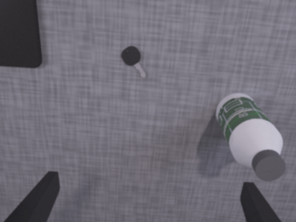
**Along the gripper's pointing direction, would the bottle at (251, 136) lie beyond a 120 mm advance? Format: JSON**
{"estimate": true}

**Along the gripper's pointing direction, would the key at (132, 59) lie beyond a 130 mm advance? Format: JSON**
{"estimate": true}

**Along the gripper's pointing direction, would the phone at (7, 22) lie beyond a 500 mm advance? Format: JSON**
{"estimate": false}

**Lateral offset, tool tip to the key at (132, 59) in millimeters? Format: JSON Count right as positive.**
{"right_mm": -32}

**Wrist camera view: which way, up or down, to aim the gripper at the phone at (7, 22)? Format: JSON**
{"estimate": "up"}

**Exercise: find the lateral displacement from the fingertips to the phone at (7, 22). In millimeters, please. Format: JSON Positive means right.**
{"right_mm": -185}

**Is the bottle at (251, 136) on the left or right of the gripper as seen in the photo? Format: JSON**
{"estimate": "right"}

